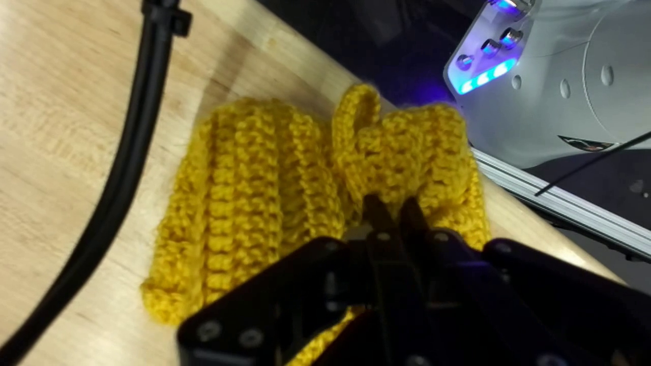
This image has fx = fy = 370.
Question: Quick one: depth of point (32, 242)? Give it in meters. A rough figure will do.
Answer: 0.18 m.

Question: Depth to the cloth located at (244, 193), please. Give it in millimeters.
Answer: 156 mm.

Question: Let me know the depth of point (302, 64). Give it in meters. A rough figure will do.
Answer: 0.20 m.

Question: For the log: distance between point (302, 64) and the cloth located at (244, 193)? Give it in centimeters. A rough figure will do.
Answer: 8 cm.

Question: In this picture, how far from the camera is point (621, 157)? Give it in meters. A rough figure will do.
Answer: 0.44 m.

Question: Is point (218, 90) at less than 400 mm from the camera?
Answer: Yes.

